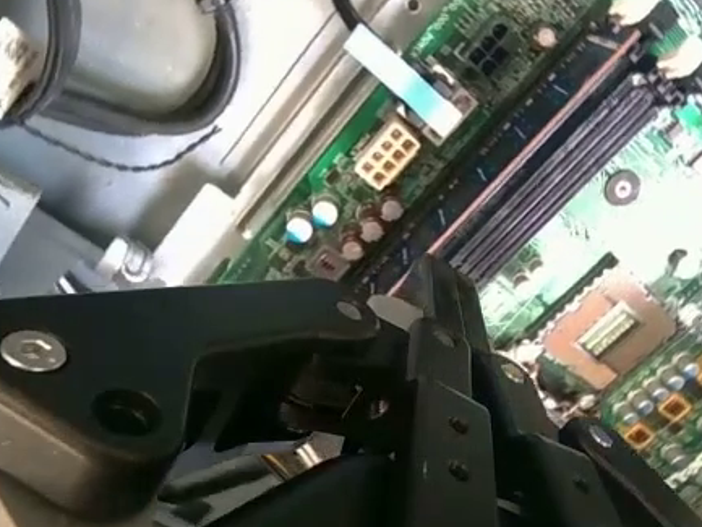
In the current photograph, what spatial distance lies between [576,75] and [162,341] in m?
0.128

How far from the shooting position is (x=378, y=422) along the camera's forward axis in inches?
4.08

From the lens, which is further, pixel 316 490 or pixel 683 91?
pixel 683 91

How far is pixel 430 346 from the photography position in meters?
0.113

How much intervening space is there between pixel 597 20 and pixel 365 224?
86 mm

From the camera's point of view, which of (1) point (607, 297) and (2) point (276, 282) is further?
(1) point (607, 297)

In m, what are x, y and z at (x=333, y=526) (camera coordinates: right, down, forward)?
(-0.002, 0.031, 0.073)

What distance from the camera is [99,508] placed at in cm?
6.7

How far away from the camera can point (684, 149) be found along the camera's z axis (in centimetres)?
19.6

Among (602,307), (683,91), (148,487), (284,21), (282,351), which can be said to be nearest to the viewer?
(148,487)

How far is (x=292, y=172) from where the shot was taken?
0.688 ft

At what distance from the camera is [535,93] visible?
0.176m

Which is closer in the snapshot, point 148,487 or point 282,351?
point 148,487

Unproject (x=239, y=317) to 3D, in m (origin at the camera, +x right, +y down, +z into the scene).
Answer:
(-0.016, 0.008, 0.095)

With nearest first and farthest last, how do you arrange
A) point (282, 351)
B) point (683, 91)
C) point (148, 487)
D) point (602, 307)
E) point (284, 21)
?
point (148, 487), point (282, 351), point (683, 91), point (284, 21), point (602, 307)

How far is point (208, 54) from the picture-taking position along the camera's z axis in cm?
20.4

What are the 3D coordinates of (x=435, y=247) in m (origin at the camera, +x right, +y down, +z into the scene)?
(0.024, -0.004, 0.178)

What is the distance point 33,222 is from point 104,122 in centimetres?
3.9

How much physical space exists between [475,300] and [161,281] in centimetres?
11.5

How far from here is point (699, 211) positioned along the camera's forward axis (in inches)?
8.03

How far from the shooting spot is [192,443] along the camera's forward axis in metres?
0.093

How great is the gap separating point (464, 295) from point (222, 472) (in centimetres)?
16.4

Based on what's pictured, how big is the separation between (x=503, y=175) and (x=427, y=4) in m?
0.059
